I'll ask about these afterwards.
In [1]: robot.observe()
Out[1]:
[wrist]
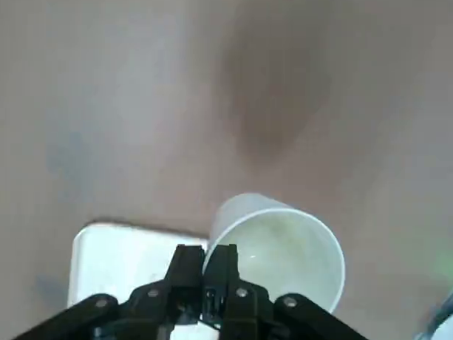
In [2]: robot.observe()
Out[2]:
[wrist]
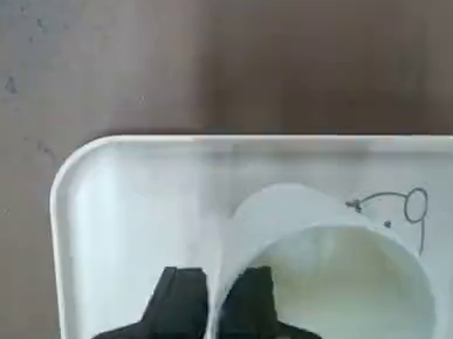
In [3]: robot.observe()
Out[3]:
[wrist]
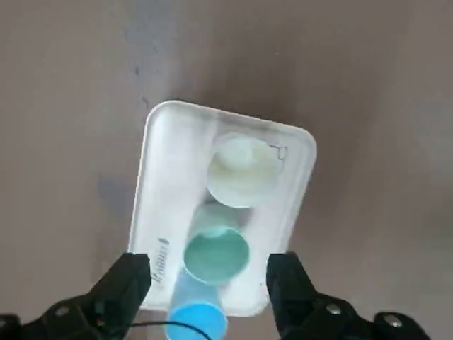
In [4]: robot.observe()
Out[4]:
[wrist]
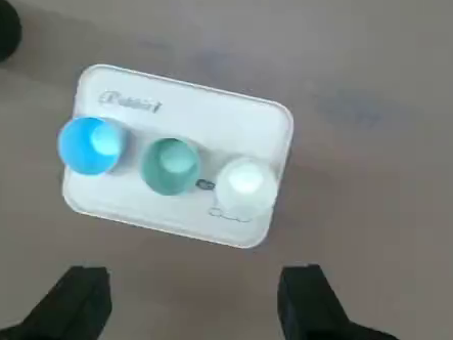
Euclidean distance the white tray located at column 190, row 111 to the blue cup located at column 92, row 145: 148 mm.
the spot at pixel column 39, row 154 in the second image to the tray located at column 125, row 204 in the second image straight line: 48 mm.
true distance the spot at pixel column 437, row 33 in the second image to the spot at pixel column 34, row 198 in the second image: 210 mm.
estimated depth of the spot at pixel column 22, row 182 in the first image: 328 mm.
